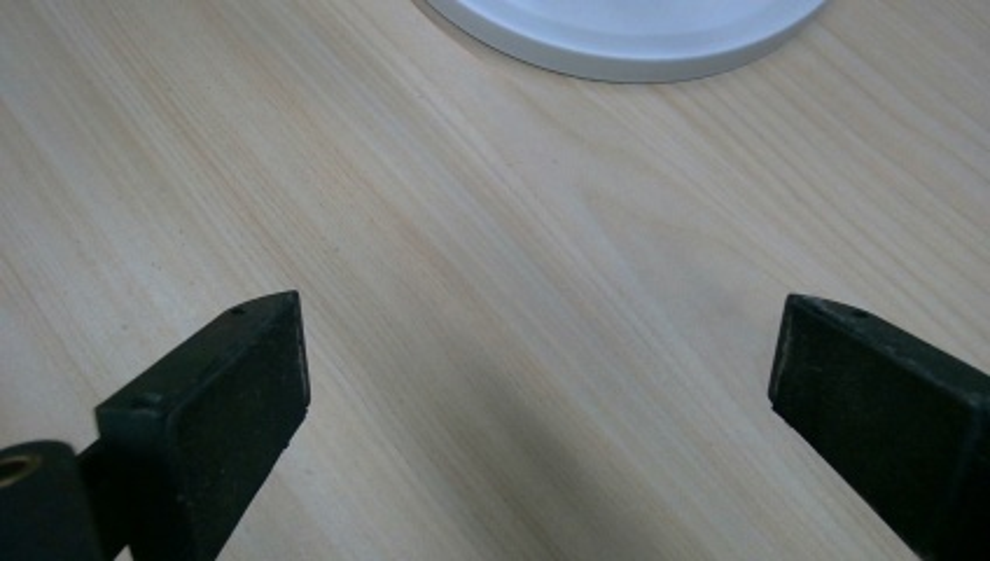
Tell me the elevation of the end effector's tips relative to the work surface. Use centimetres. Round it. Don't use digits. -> five centimetres
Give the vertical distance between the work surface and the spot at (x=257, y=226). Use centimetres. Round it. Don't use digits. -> zero centimetres
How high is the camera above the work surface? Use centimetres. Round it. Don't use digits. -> sixteen centimetres
